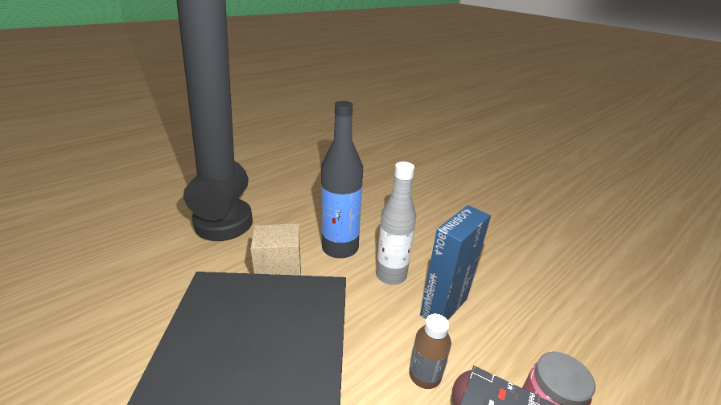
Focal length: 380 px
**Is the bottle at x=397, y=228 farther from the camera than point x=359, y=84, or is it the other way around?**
Point x=359, y=84.

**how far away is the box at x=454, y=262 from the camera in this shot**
21.6 inches.

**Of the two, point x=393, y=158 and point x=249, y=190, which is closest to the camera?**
Point x=249, y=190.

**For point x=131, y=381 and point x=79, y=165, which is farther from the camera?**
Point x=79, y=165.

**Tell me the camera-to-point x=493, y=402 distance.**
13.1 inches.

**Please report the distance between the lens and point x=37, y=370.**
21.0 inches.

